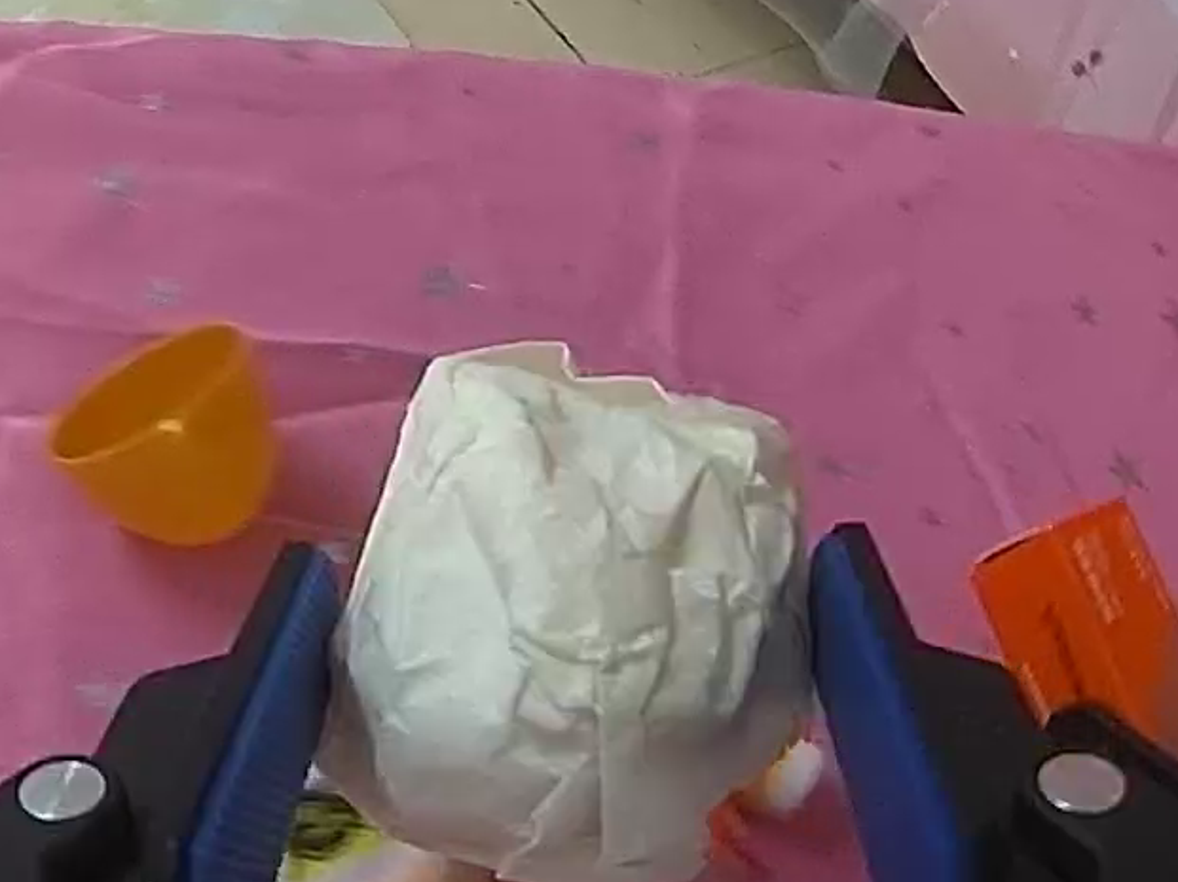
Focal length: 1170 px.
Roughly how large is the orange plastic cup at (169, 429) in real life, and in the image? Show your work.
True span ≈ 3.7 cm
Edge pixels: (123, 360), (238, 532)
Apparent span = √((238 - 123)² + (532 - 360)²) = 207 px
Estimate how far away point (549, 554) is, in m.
0.102
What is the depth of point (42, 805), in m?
0.070
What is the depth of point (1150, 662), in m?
0.174
